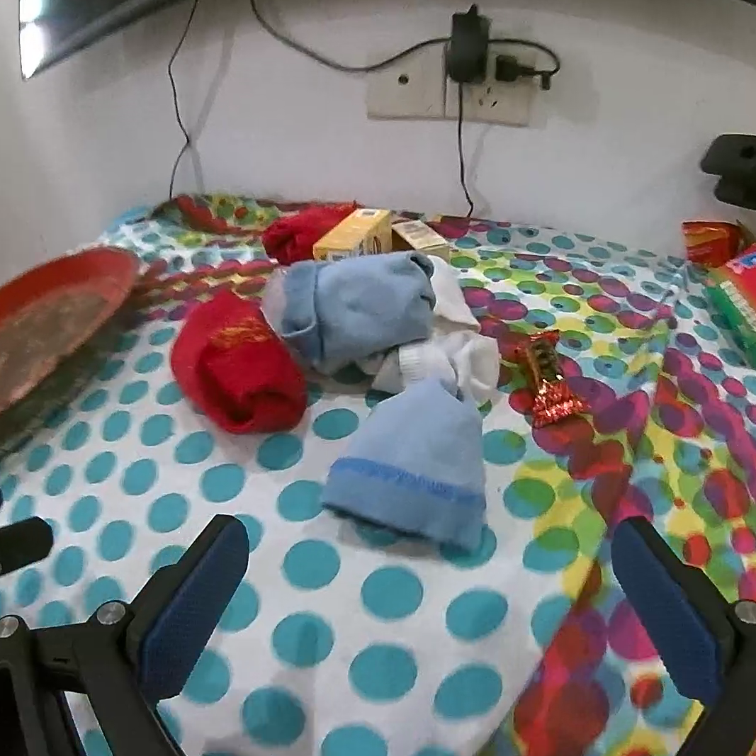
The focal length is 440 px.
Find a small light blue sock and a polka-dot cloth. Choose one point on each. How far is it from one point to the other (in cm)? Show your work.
Small light blue sock: pixel (409, 465), depth ≈ 16.7 cm
Polka-dot cloth: pixel (402, 592), depth ≈ 16.0 cm
Difference in the image plane ≈ 5.1 cm
Depth difference = 16.7 − 16.0 = 0.7 cm
Distance = √(difference in the image plane² + depth difference²) = √(5.1² + 0.7²) = 5.1 cm
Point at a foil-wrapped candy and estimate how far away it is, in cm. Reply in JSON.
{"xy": [549, 373], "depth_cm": 23.0}
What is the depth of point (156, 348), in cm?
28.3
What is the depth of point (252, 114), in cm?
41.1
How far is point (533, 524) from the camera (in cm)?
18.3
